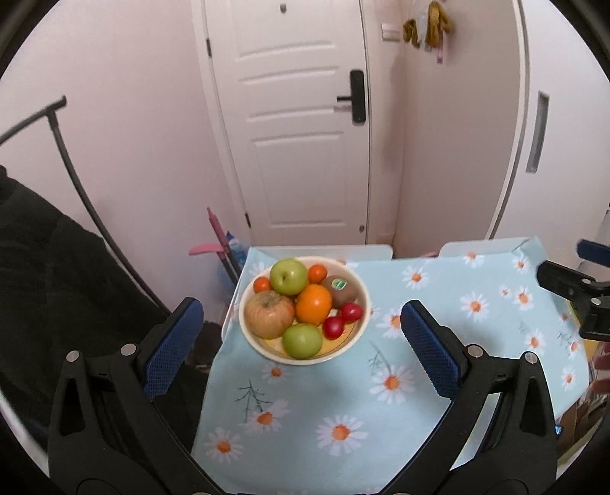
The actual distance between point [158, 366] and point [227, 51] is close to one hundred twenty-seven centimetres.
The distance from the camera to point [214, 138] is one hundred thirteen centimetres.
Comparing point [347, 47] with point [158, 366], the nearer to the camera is point [158, 366].
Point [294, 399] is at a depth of twenty-five centimetres.
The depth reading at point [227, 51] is eighty-five centimetres.
